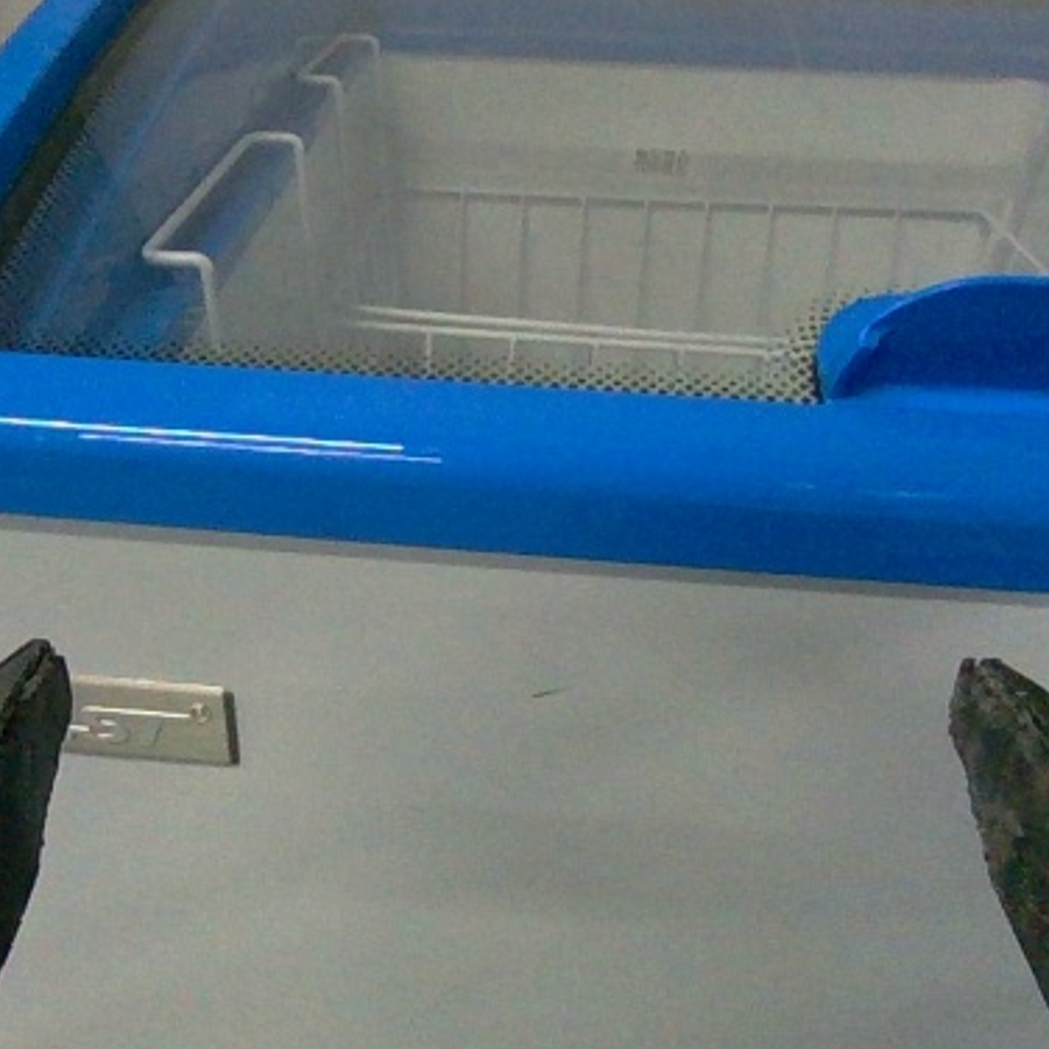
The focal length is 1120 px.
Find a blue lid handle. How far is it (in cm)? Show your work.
Pixel: (1022, 344)
Opposite edges: (1029, 395), (1036, 278)
Size in pixels = √((1036 − 1029)² + (395 − 278)²) = 117 px
Real size ≈ 2.5 cm
Depth = focal length × real size ÷ size in pixels = 1120 × 2.5 ÷ 117 = 23.9 cm
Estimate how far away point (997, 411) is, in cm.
22.9
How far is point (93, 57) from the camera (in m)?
0.360
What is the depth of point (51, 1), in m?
0.370
